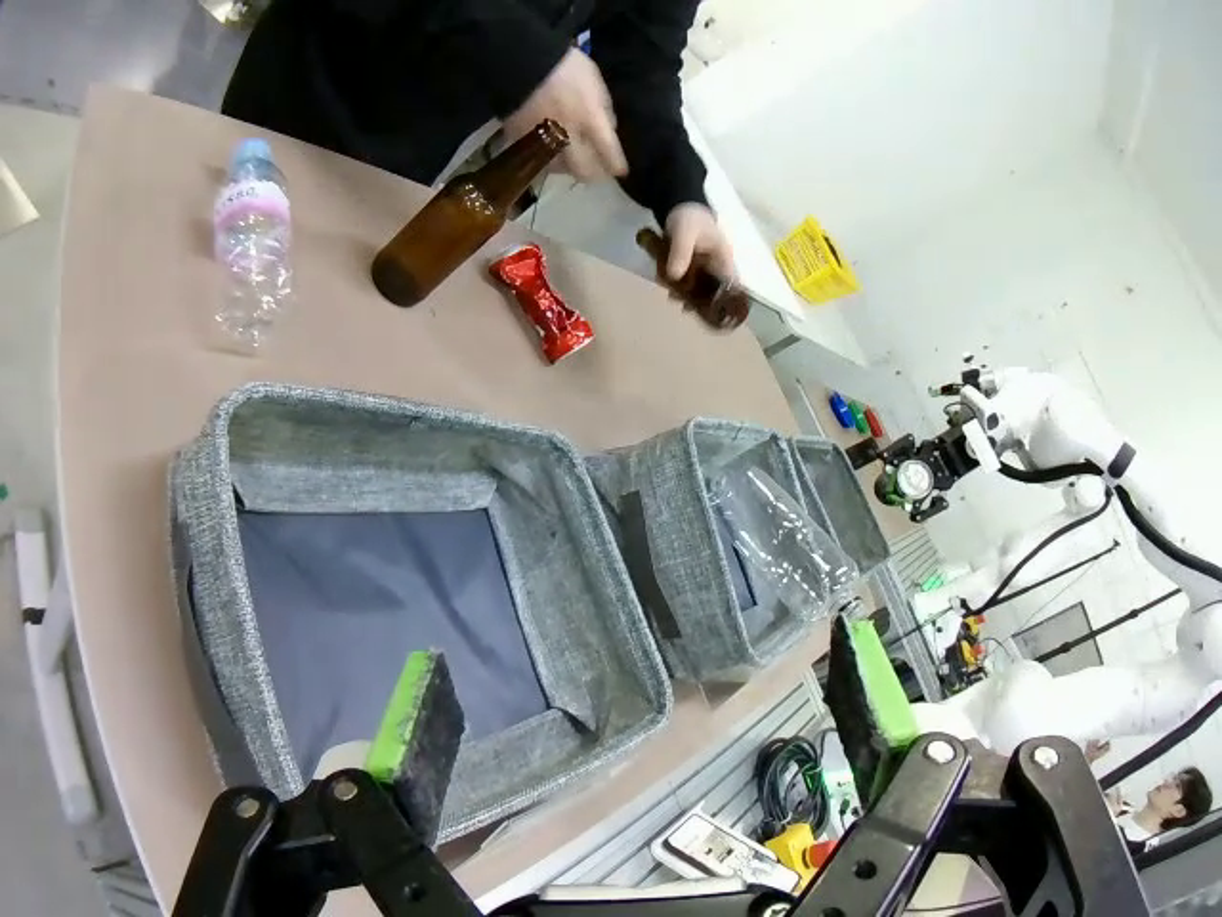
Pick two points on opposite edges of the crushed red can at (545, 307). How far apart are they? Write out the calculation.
True size ≈ 11.9 cm
Edges: (508, 250), (574, 351)
Size in the image = √((574 - 508)² + (351 - 250)²) = 121 px
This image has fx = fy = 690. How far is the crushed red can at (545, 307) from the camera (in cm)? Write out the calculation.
Distance from the camera = focal length · true size / size in the image = 690 · 11.9 / 121 = 67.9 cm
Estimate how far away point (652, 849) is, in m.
0.661
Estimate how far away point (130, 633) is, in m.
0.269
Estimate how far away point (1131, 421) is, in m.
2.742
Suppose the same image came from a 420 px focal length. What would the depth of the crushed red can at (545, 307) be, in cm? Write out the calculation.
Distance from the camera = focal length · true size / size in the image = 420 · 11.9 / 121 = 41.3 cm
